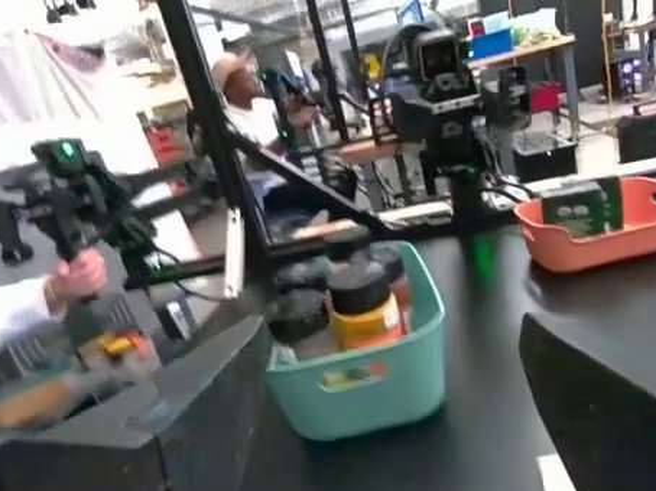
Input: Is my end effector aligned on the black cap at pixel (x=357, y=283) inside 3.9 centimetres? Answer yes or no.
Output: No.
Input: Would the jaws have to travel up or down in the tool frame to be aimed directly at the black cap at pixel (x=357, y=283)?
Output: down
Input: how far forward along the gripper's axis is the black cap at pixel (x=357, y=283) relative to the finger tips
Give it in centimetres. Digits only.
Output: 22.3
